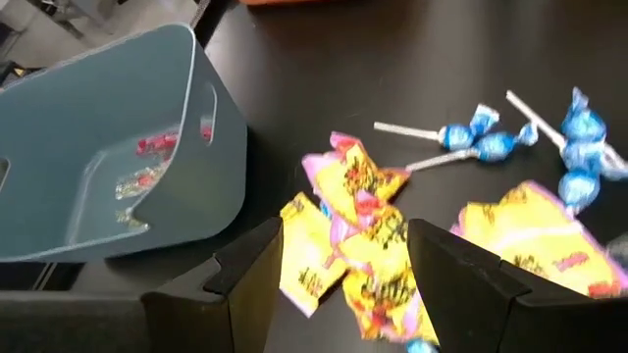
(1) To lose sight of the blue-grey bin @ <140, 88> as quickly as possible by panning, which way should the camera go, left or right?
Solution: right
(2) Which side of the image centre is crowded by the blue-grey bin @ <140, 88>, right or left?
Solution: left
